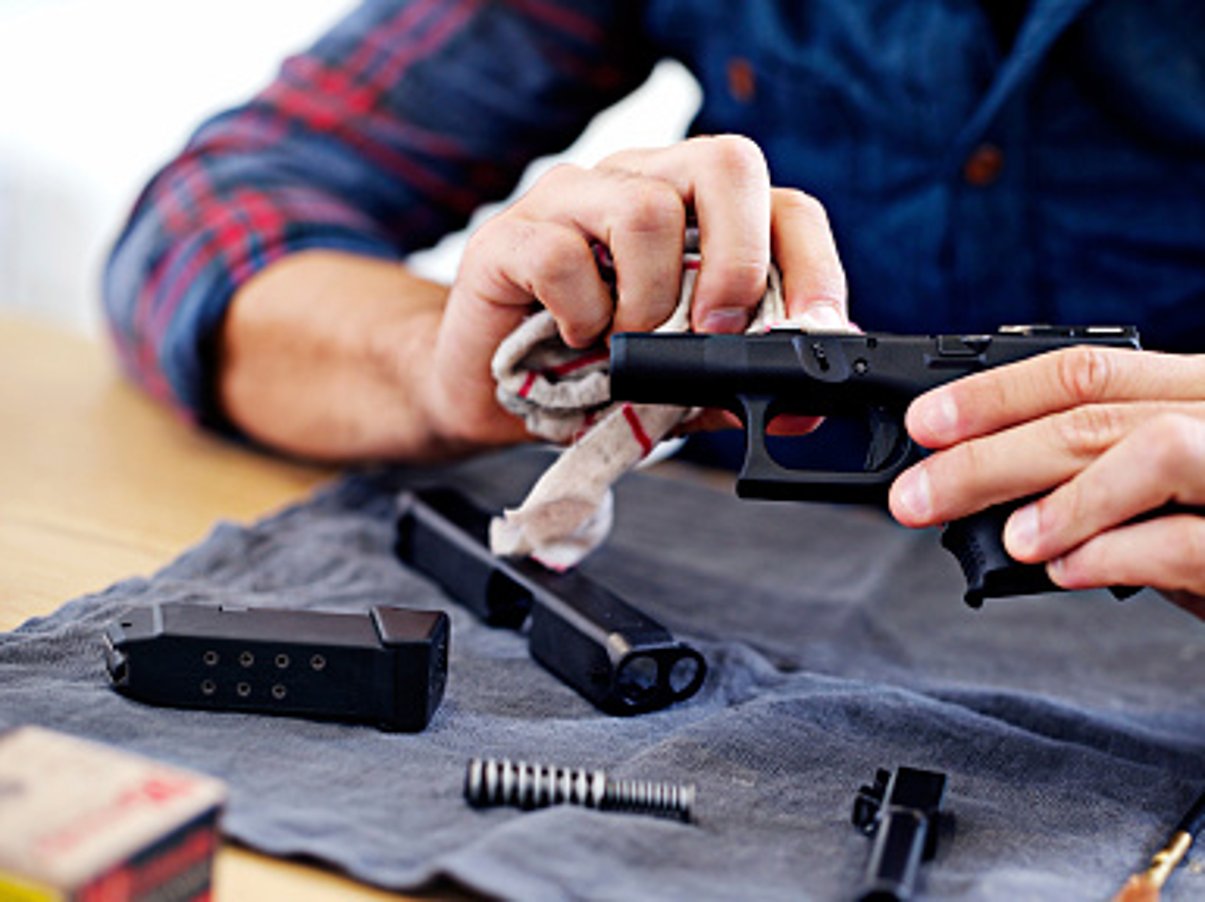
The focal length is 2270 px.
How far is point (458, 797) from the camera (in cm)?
62.4
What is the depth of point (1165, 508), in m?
0.67
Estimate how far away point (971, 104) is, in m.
0.93
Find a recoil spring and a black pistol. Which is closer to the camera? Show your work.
Recoil spring: at (571, 790), depth ≈ 62.3 cm
Black pistol: at (843, 396), depth ≈ 68.8 cm
Compare the depths: 62.3 < 68.8
Answer: recoil spring
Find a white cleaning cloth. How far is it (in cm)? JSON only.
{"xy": [586, 427], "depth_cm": 77.5}
